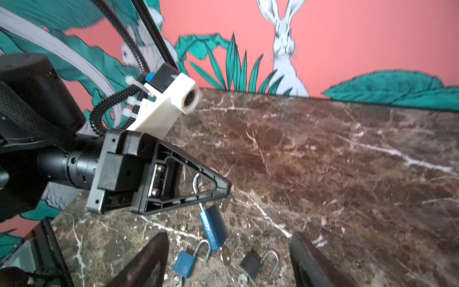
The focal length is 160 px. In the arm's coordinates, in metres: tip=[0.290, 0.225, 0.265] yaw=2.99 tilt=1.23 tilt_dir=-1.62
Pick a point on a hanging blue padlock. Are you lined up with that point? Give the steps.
Hanging blue padlock: pixel (215, 224)
Spot straight below the gripper: (269, 284)
Offset right in the image ~ -0.027 m
Offset up in the image ~ 0.028 m
Image right, in the arm's axes = (cos(yaw), sin(yaw)) = (cos(2.99), sin(2.99)) = (-0.989, 0.151)
Image up, in the arm's axes = (-sin(yaw), cos(yaw)) = (-0.151, -0.989)
Move = offset right * image right + offset up * image up = -0.027 * (-0.989, 0.151) + 0.028 * (-0.151, -0.989) = (0.022, -0.032) m
Goal = tip + move = (0.290, 0.225) + (0.022, -0.032) = (0.312, 0.193) m
Distance to move = sqrt(0.022**2 + (-0.032)**2) = 0.039 m
Lined up (within 0.02 m)? 0.039 >= 0.02, so no
